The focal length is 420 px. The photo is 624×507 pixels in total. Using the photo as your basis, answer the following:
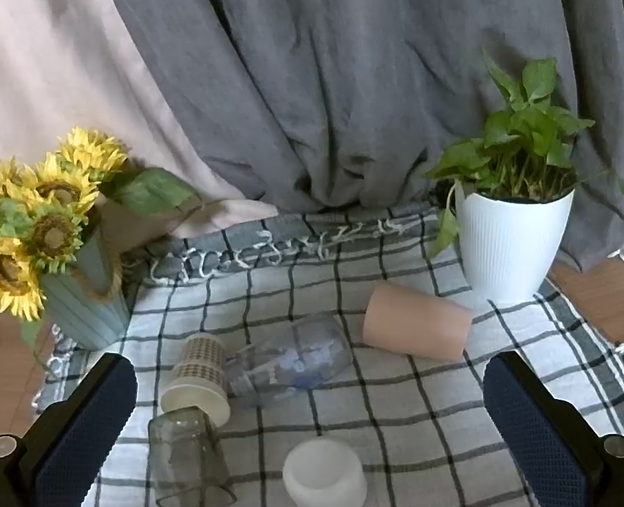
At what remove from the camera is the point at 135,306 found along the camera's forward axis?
580 mm

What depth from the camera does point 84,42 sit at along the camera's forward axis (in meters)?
0.422

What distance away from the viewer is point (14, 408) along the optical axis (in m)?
0.451

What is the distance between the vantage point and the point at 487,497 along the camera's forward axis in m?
0.301

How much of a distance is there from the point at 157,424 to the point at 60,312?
205 millimetres

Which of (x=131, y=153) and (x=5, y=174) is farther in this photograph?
(x=131, y=153)

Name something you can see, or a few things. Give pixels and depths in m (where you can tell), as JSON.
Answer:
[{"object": "sunflower vase", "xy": [76, 285], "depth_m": 0.443}, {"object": "tan cup", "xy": [417, 330], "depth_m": 0.408}, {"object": "clear bottle", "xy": [293, 368]}, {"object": "smoky clear cup", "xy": [191, 464]}, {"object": "patterned paper cup", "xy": [198, 382], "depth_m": 0.382}, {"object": "white plant pot", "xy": [513, 244], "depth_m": 0.406}]

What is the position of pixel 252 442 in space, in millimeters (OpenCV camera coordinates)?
(-59, 189, 389)

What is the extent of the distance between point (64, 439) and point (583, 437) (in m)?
0.106

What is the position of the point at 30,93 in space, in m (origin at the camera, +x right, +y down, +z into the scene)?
(-0.380, -0.211, 0.450)

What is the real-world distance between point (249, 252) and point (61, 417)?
529 mm

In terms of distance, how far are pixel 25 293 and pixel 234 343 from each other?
252mm

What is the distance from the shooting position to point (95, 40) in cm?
44.1

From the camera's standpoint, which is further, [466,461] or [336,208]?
[336,208]

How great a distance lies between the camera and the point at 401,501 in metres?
0.318

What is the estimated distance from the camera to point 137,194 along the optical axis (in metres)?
0.482

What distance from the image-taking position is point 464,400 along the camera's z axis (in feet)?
1.264

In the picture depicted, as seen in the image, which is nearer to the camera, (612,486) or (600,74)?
(612,486)
